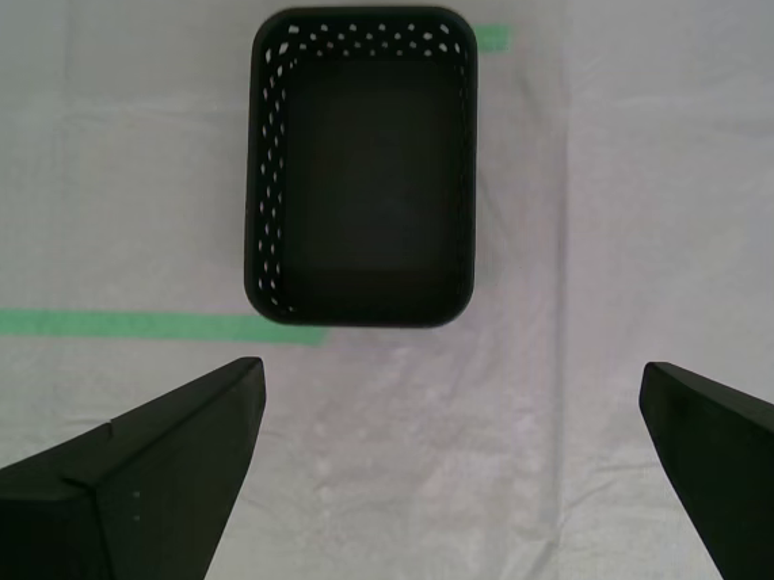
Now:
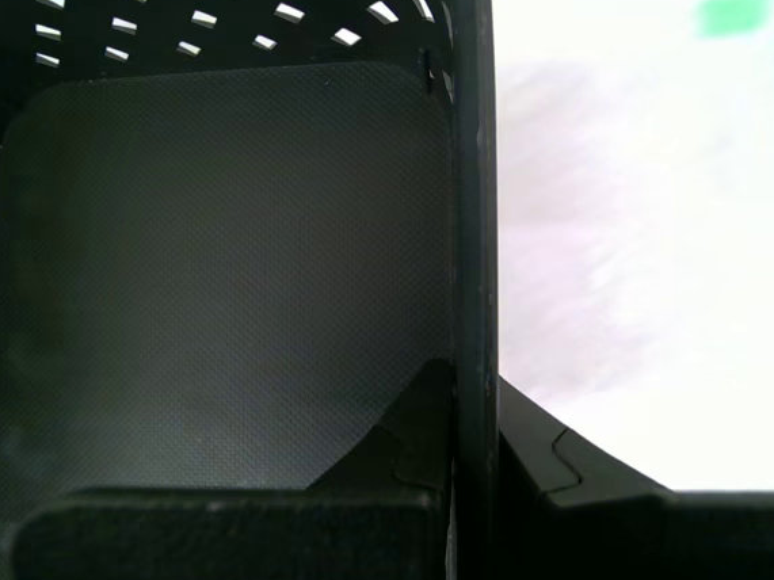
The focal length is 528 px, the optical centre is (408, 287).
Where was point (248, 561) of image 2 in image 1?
on the gripper
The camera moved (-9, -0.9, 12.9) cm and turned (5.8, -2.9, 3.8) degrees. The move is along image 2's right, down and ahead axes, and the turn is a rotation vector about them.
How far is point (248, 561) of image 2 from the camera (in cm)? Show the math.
Match in image 1: it moves with the camera, so can't triangulate
Depth: about 3.6 cm
